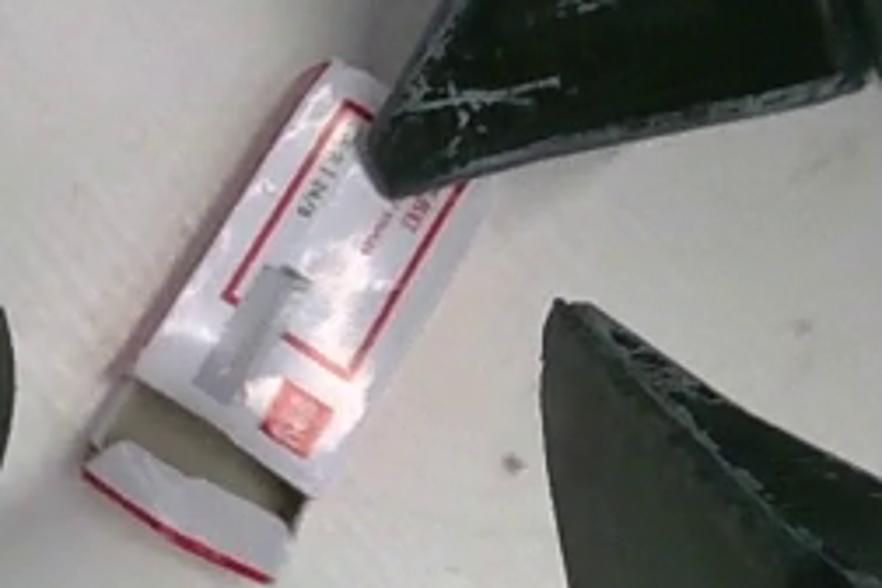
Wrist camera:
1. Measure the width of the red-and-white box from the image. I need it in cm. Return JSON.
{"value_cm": 4.0}
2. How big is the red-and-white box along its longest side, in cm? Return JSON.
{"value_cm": 7.0}
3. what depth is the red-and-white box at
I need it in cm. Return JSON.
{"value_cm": 23.5}
